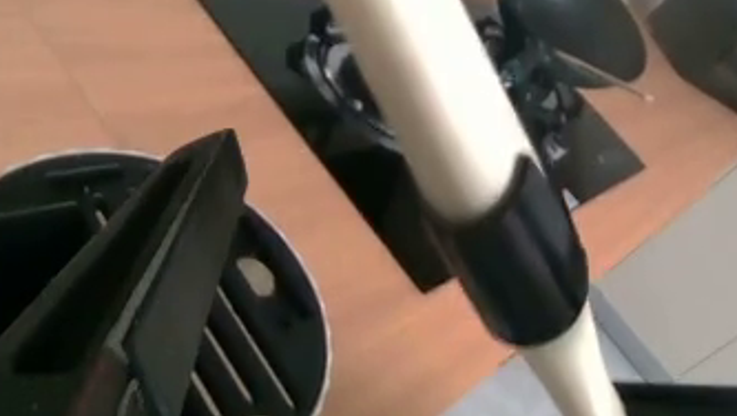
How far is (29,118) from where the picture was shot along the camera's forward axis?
52.4 centimetres

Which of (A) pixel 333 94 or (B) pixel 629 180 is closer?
(A) pixel 333 94

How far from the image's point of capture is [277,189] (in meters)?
0.631

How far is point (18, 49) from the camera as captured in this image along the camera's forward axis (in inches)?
22.03

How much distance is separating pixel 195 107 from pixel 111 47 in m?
0.082

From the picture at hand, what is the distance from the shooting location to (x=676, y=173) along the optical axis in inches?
46.12

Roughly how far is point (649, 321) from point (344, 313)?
1.568 metres

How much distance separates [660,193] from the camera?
1.084 meters

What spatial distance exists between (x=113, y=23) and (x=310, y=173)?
210 millimetres

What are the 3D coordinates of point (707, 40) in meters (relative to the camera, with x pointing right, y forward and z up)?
(0.782, 1.577, 0.388)

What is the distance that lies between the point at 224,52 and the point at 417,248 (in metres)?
0.264

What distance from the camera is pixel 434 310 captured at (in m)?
0.659

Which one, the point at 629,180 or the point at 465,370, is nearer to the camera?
the point at 465,370

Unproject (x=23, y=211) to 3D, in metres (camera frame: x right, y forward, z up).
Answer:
(-0.109, 0.244, -0.001)

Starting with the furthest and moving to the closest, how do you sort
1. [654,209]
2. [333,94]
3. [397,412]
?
[654,209] → [333,94] → [397,412]

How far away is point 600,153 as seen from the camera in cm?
104.1

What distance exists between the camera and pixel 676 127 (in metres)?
1.340
